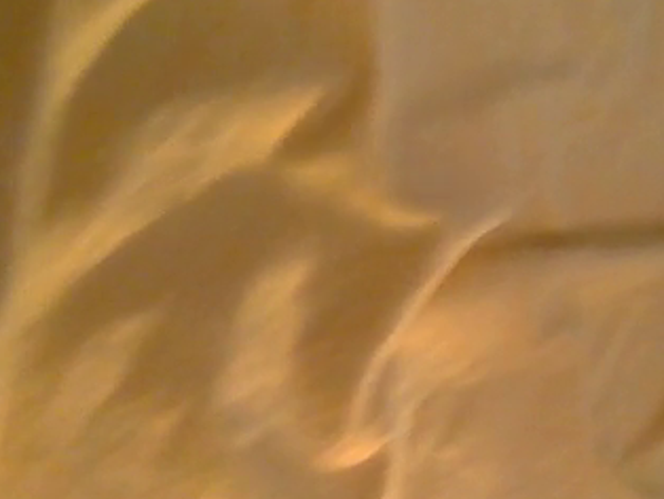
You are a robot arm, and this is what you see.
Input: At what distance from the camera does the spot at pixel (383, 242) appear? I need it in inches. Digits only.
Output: 9.7
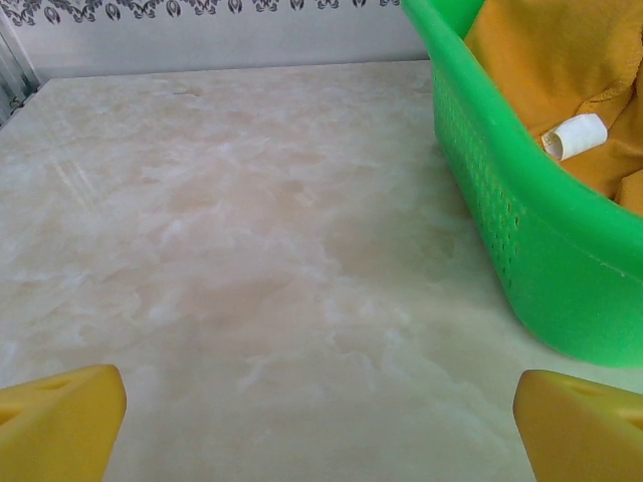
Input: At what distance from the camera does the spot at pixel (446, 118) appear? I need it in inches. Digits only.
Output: 9.2
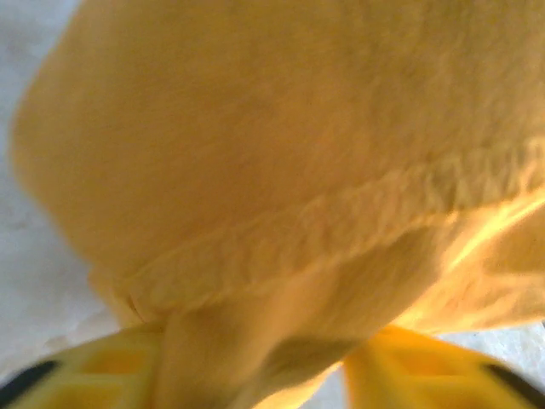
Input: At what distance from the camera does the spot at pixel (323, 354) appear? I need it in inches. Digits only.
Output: 3.0
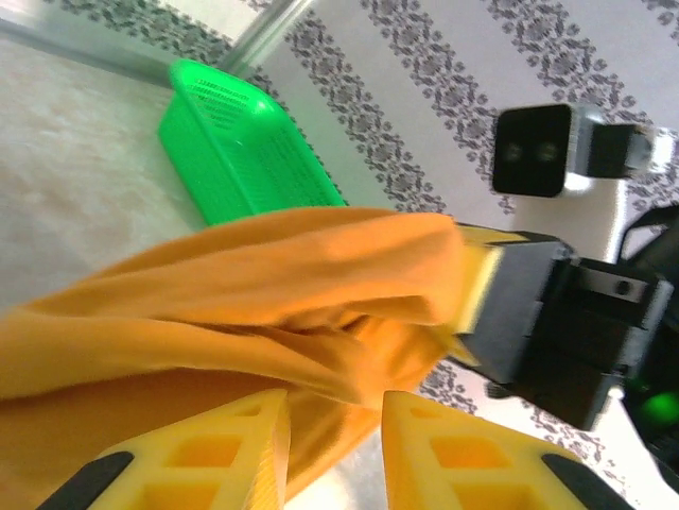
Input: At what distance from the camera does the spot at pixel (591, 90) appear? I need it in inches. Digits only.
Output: 21.3
